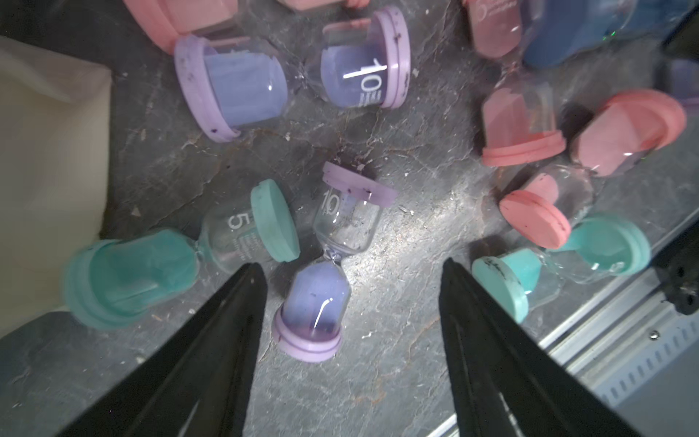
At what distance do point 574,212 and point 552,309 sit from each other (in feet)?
0.28

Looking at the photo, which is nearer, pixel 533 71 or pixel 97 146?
pixel 97 146

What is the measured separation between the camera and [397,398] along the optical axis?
0.579ft

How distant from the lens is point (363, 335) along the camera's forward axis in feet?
0.56

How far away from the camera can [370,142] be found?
6.10 inches

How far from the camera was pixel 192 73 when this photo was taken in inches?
4.13

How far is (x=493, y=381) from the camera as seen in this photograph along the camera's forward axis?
64 millimetres

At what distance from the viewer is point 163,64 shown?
13.2 cm

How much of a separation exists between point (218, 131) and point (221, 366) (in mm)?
96

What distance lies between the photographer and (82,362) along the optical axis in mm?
142

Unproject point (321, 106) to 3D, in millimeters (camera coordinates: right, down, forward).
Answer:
(-15, -61, 146)

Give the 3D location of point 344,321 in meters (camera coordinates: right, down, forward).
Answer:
(-0.001, 0.069, 0.169)

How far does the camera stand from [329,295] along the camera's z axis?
129mm

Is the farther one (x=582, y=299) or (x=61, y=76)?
(x=582, y=299)

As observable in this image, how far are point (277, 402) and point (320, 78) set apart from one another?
190mm

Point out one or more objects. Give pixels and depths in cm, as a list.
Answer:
- purple hourglass [317,299]: 12.8 cm

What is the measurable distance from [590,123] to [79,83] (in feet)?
0.94

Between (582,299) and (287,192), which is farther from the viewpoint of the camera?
(582,299)
